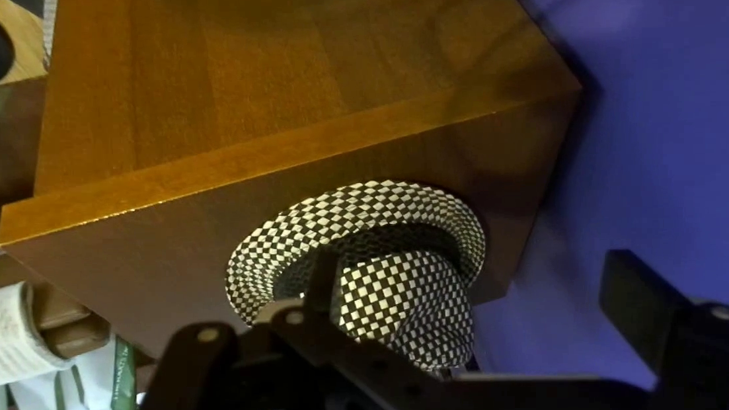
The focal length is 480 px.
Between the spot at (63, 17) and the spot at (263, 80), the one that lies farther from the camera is the spot at (63, 17).
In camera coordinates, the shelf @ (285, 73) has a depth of 15.2 in.
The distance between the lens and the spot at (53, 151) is 14.1 in.
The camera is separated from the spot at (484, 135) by 14.4 in.
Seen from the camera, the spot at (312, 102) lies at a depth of 14.4 in.
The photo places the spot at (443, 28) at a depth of 16.0 in.
